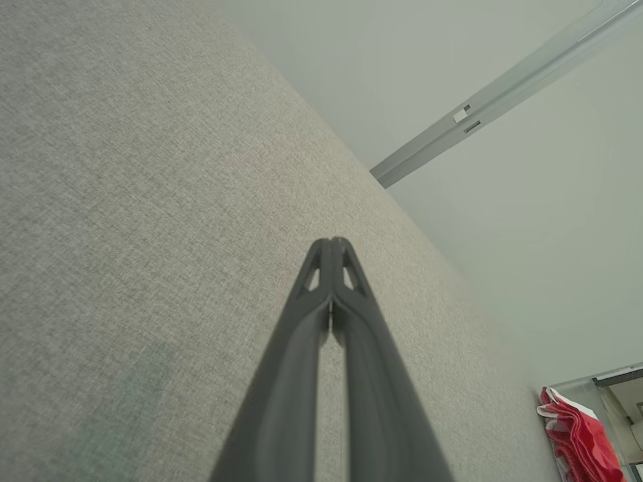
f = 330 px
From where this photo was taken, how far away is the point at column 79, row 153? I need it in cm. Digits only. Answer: 15.3
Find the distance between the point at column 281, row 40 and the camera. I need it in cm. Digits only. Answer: 62.5
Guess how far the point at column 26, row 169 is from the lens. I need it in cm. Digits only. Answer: 13.4
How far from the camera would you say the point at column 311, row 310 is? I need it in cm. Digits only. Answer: 7.5
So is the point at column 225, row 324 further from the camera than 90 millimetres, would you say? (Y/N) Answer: Y
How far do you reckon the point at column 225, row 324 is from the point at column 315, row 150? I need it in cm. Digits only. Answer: 21.4
